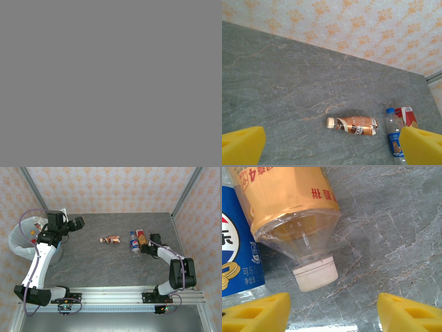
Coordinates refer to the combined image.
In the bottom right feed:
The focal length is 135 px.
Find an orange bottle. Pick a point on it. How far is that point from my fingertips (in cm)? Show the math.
Where the fingertips would meet: pixel (333, 299), depth ≈ 9.3 cm
Orange bottle: pixel (287, 197), depth ≈ 7.0 cm
Forward = object depth − fingertip depth = 7.0 − 9.3 = -2.3 cm
Right of the fingertips ≈ -2.4 cm
Down from the fingertips ≈ -6.1 cm
Total distance = √(forward² + right² + down²) = √((-2.3)² + (-2.4)² + (-6.1)²) = 6.9 cm
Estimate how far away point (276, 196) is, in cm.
7.0
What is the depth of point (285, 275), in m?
0.14
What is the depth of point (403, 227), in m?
0.12
